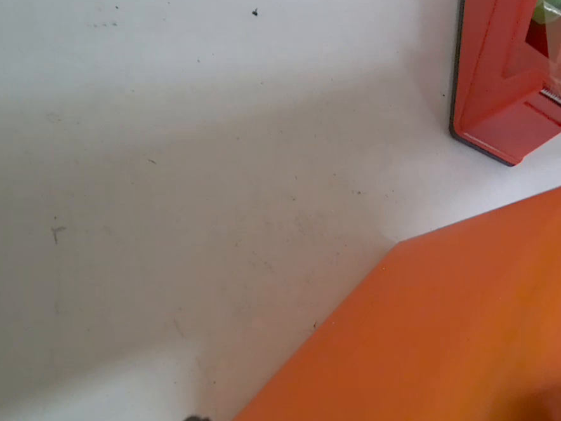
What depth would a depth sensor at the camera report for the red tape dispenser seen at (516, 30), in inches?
8.9 in.
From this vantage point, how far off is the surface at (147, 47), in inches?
Somewhere near 8.4 in.
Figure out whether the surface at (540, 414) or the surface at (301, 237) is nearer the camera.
Looks like the surface at (540, 414).
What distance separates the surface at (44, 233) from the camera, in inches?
I'd say 7.3 in.
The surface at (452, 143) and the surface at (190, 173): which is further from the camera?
The surface at (452, 143), it's more distant.
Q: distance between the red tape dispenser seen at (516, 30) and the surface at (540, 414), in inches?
They're about 8.6 in apart.
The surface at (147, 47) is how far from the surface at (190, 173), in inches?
The distance is about 2.3 in.
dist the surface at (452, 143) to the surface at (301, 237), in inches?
Estimated: 4.8 in.
